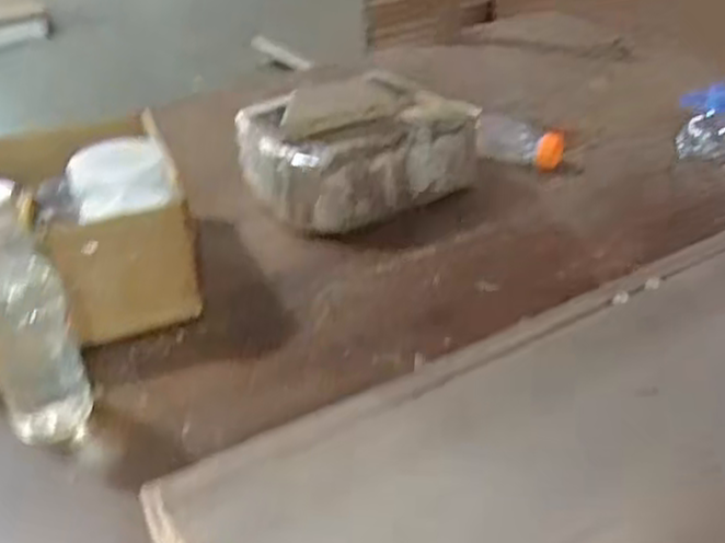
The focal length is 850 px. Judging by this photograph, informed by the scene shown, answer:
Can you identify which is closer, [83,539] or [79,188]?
[83,539]

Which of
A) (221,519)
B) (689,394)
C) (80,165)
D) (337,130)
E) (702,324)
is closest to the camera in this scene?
(221,519)

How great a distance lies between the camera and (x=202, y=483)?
46.8 centimetres

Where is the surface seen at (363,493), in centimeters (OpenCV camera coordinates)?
(0.0, 11.8, 45.7)

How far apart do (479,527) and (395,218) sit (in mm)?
522

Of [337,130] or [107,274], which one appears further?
[337,130]

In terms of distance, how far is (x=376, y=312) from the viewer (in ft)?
2.61

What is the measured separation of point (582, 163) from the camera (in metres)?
1.03

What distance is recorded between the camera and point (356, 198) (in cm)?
90.8

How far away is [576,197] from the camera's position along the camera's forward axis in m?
0.97

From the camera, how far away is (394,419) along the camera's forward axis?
50.3cm

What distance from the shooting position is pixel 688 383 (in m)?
0.52

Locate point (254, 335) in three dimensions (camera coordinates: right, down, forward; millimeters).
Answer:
(-104, 61, 816)

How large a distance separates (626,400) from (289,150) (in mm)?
492

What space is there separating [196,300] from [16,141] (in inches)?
10.39

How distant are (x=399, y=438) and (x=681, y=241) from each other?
52.2 cm

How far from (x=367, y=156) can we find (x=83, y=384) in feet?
1.22

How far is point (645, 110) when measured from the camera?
116.1 cm

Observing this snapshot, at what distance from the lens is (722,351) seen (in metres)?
0.54

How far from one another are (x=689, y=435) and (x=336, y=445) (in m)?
0.20

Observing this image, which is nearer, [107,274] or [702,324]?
[702,324]

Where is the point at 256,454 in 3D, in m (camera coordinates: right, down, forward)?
(-0.061, 0.106, 0.492)

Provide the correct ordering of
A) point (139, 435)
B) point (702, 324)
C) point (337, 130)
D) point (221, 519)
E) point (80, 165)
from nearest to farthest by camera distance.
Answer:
1. point (221, 519)
2. point (702, 324)
3. point (139, 435)
4. point (80, 165)
5. point (337, 130)
